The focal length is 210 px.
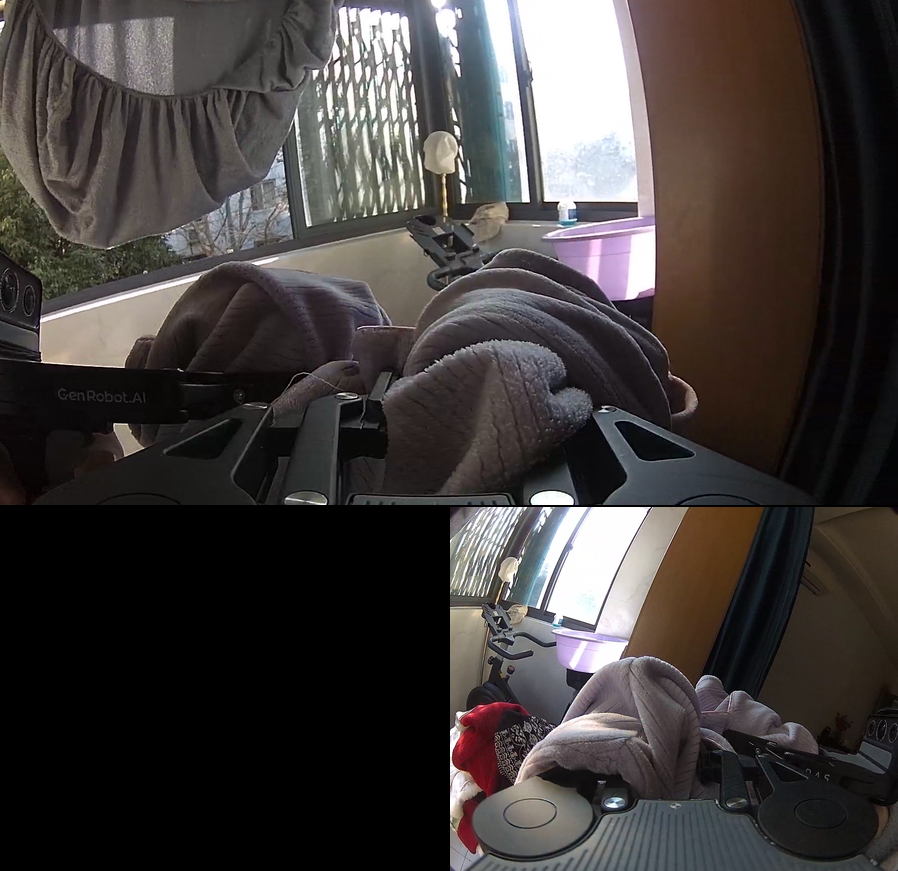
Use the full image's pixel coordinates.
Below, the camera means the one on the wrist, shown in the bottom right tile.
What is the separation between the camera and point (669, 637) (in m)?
0.74

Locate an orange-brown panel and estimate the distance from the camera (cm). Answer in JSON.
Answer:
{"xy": [688, 591], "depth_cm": 70.4}

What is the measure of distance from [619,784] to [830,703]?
2450 millimetres

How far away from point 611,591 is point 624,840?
137.4 centimetres

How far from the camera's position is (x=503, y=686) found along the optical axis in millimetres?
903

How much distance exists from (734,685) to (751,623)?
0.24 meters

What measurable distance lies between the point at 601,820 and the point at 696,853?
29 mm

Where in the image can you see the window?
(584, 557)

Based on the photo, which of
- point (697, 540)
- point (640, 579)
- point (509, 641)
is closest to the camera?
point (697, 540)

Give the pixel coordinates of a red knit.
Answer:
[475, 745]

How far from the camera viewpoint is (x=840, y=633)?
5.288ft

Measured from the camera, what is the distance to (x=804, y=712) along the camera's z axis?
1.78 m

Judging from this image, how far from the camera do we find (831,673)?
1.72m

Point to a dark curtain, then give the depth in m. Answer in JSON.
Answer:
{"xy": [766, 605], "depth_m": 0.658}

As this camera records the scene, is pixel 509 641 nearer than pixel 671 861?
No

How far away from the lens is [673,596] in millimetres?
701

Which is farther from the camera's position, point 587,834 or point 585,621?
point 585,621

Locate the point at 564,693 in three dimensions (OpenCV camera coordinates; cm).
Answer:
(-76.2, -1.0, 127.4)

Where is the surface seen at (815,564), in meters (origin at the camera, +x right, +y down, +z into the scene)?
(1.325, -1.240, 1.361)

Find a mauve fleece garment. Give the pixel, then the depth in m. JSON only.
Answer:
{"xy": [632, 725], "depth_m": 0.087}

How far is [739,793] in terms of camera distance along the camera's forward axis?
65 millimetres

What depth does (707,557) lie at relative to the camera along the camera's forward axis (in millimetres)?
675

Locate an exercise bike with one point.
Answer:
(500, 647)
